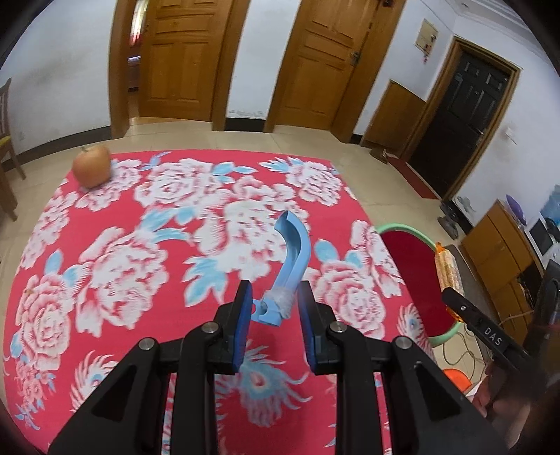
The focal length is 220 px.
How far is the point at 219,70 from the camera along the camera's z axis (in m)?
1.302

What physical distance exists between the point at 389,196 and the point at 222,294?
5.697 feet

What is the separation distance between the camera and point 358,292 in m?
0.239

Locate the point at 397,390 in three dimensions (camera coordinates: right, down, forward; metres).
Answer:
(0.037, 0.049, 0.045)

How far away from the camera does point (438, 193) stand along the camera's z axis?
6.805 ft

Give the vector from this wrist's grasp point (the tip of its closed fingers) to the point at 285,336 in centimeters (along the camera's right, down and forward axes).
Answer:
(0.7, 6.4, 5.6)

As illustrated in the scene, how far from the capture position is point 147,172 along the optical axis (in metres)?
0.293

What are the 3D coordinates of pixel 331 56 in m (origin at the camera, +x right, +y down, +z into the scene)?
(0.526, -1.692, 1.521)

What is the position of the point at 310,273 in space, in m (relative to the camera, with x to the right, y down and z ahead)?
(0.037, 0.048, 0.242)

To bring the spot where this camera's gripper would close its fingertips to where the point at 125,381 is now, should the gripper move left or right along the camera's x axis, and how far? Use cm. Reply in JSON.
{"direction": "left", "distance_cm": 4.7}

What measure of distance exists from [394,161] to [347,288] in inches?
102.94

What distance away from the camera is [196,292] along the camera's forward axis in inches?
7.66

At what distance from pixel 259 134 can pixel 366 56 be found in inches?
55.65

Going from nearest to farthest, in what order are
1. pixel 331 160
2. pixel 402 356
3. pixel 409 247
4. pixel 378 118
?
pixel 402 356 < pixel 409 247 < pixel 331 160 < pixel 378 118

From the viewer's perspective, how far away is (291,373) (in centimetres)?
16.2

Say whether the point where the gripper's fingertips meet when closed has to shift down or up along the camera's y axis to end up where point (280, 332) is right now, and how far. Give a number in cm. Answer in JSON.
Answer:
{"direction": "down", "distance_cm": 6.1}

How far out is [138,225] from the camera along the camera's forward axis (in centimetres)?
22.5

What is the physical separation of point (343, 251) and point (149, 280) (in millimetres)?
238

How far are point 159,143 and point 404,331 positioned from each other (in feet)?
5.629

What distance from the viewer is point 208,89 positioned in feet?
4.838

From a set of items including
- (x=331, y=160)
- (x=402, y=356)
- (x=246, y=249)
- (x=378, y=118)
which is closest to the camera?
(x=402, y=356)

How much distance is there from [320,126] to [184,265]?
2.390 metres

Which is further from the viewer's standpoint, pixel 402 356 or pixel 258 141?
pixel 258 141

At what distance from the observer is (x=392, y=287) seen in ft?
0.840

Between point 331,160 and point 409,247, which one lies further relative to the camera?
point 331,160

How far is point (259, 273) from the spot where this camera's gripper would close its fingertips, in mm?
99
